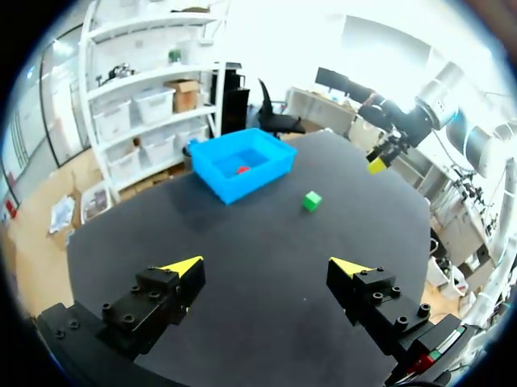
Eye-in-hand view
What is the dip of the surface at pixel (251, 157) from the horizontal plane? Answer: 2°
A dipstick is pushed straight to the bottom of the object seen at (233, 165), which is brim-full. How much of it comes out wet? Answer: 2.7 inches
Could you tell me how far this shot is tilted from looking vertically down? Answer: 47°
